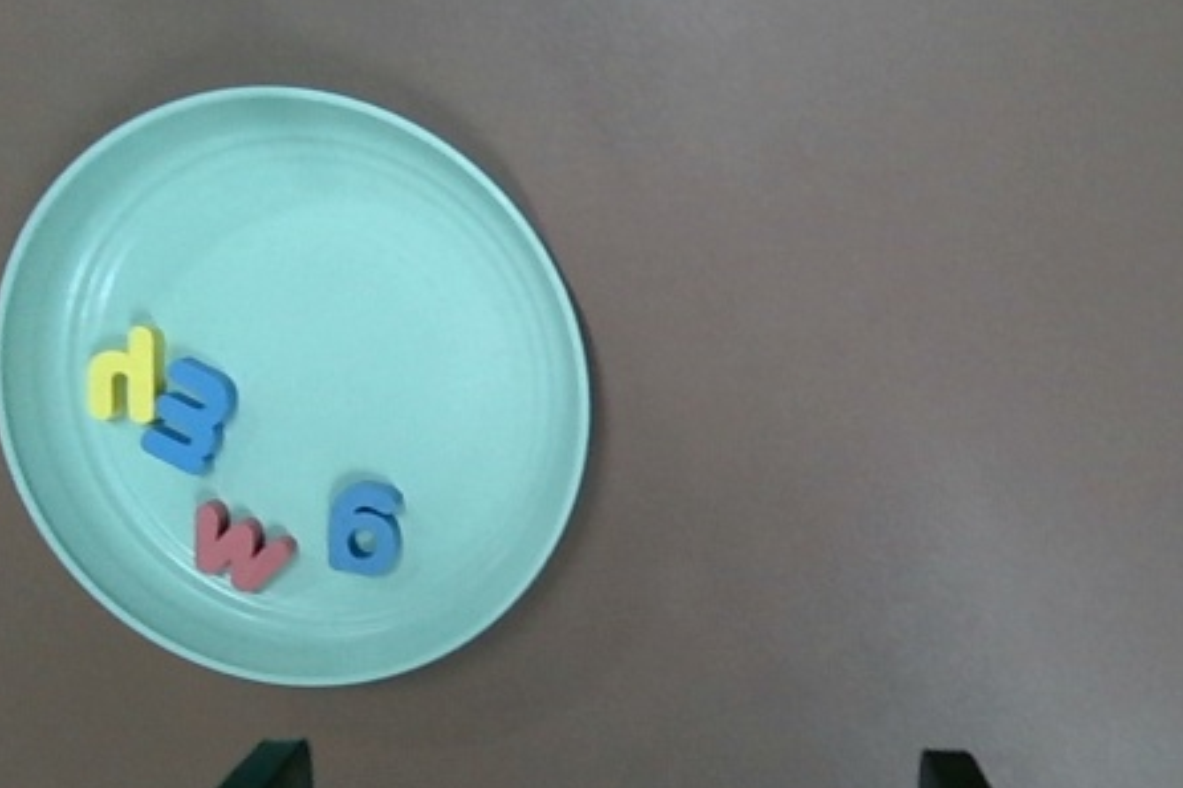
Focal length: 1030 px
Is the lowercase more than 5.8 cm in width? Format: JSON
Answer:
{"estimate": false}
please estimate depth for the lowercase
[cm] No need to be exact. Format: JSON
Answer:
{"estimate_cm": 35}
